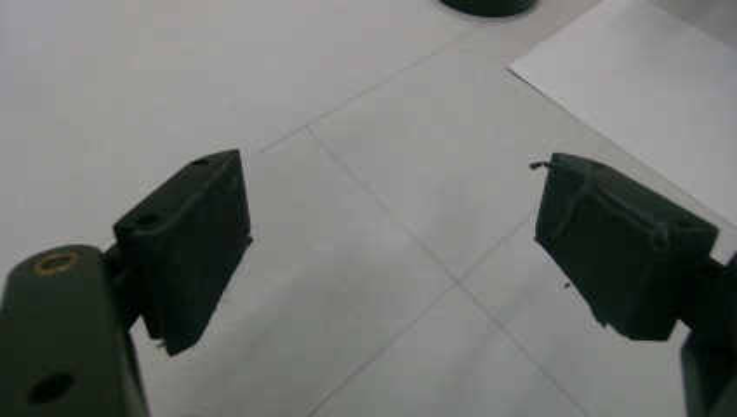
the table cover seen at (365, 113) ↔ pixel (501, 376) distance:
117 mm
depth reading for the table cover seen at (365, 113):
170 mm
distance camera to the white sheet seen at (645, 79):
188 mm
